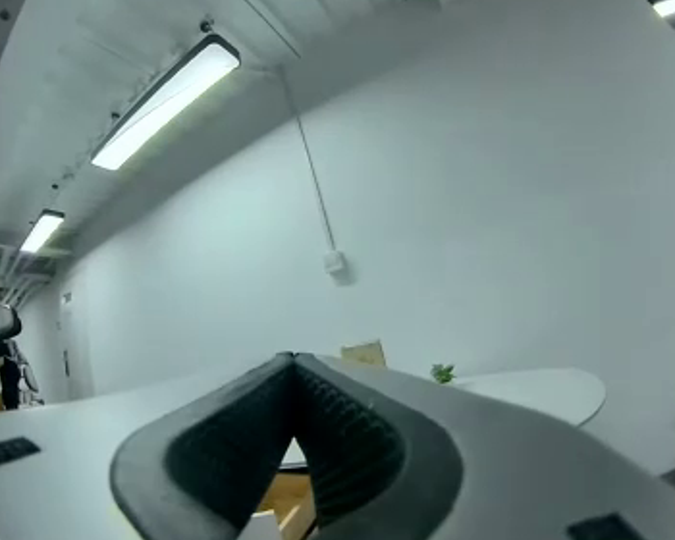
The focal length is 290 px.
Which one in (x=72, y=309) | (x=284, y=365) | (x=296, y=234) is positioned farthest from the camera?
(x=72, y=309)

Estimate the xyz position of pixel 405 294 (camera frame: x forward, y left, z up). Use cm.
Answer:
(124.1, -28.8, -10.4)

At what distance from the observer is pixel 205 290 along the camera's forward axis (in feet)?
5.762

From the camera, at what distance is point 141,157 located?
6.457 ft

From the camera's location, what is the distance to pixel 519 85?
1.006 metres

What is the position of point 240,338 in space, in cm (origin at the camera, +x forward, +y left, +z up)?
(162.5, 55.0, -40.7)

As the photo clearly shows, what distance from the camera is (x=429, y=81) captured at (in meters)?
1.170

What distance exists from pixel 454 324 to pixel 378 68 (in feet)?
4.138

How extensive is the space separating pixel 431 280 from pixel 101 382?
3344 mm

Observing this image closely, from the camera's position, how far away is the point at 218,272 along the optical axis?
1706mm

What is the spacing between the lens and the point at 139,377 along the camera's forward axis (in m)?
2.120

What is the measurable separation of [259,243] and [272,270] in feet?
0.588

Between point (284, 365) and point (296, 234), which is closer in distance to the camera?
point (284, 365)

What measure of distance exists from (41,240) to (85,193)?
760mm

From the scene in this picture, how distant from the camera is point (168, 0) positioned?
0.864 metres

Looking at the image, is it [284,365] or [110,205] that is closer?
[284,365]

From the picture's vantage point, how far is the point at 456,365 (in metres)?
1.152

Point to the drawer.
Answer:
(284, 508)
